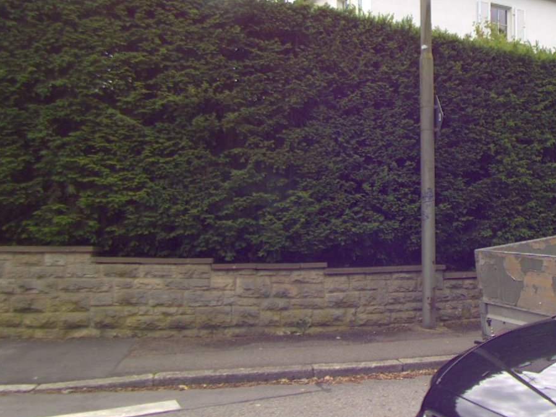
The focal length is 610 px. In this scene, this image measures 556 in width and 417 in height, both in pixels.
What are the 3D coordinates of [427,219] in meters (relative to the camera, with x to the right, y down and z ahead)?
(1.85, 0.13, 7.40)

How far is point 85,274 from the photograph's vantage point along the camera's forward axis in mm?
7234

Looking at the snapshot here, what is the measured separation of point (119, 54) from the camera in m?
6.98

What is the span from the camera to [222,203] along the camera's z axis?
7.24m

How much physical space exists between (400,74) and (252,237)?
278 centimetres

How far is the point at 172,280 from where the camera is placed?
23.7 ft

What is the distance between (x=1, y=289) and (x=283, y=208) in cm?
314

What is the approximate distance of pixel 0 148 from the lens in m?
7.20

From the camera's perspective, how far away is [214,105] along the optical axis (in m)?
7.53

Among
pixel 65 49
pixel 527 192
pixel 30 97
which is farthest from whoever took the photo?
pixel 527 192

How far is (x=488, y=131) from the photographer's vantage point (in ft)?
25.7

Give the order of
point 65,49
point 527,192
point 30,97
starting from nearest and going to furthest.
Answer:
1. point 65,49
2. point 30,97
3. point 527,192

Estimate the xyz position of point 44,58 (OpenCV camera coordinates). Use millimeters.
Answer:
(-2390, -1510, 7026)

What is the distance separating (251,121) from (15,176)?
2.82m

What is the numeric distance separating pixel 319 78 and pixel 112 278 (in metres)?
3.20

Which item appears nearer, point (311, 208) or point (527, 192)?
point (311, 208)

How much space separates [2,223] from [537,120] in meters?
6.90

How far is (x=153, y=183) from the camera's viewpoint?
284 inches

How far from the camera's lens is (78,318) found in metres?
7.21

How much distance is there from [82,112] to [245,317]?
3001 mm

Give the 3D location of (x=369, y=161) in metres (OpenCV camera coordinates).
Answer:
(1.17, -0.58, 7.71)

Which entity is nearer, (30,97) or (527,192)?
(30,97)

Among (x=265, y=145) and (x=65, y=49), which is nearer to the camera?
(x=65, y=49)
